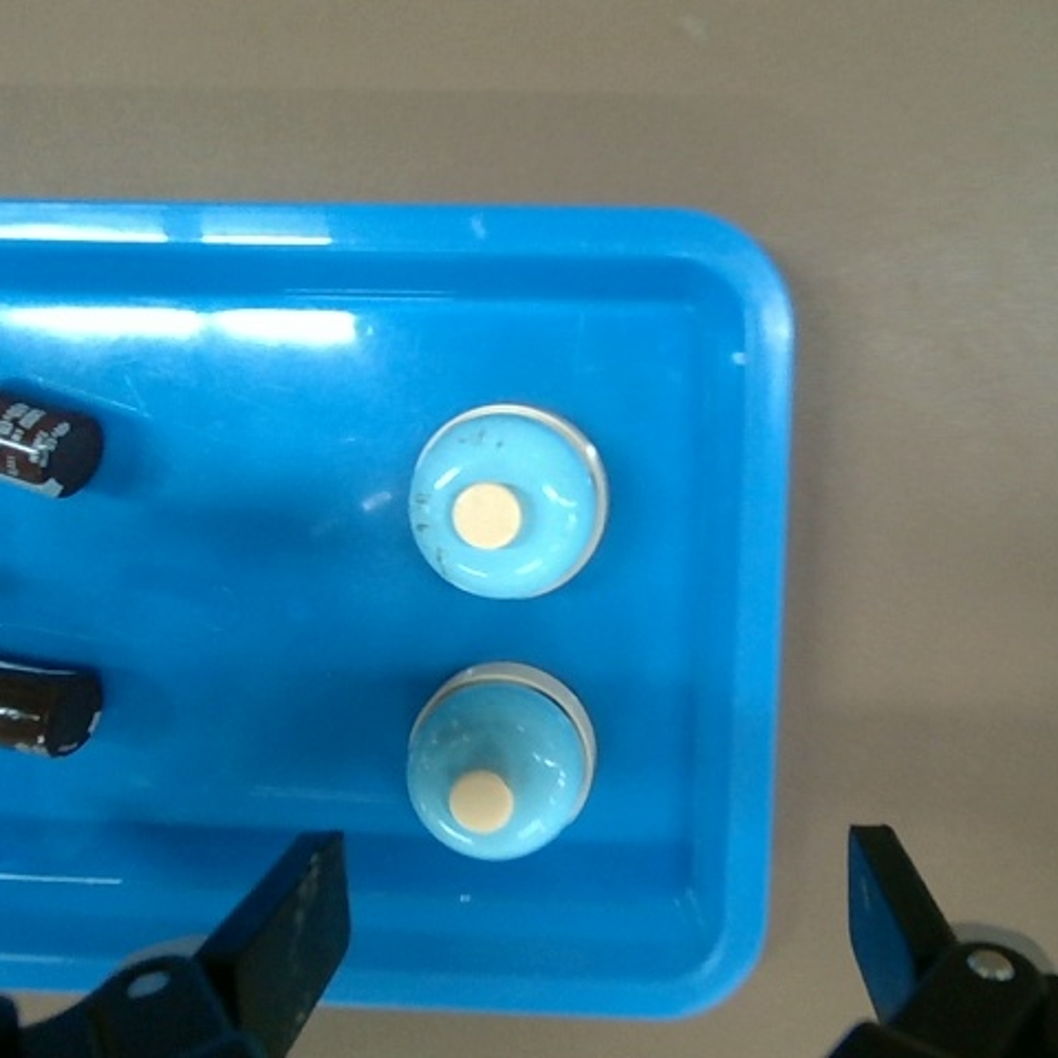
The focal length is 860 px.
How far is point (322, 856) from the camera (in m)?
0.139
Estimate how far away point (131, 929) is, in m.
0.307
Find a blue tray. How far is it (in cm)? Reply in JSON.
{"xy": [267, 358], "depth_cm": 28.8}
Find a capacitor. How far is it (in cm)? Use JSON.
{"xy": [47, 450], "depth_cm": 26.3}
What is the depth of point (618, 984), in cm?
28.8
